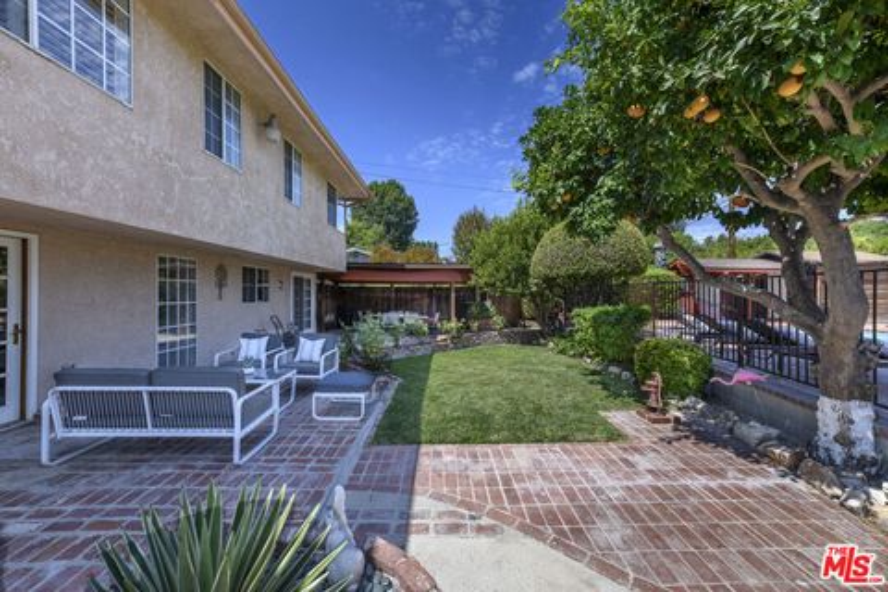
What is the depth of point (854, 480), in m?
4.12
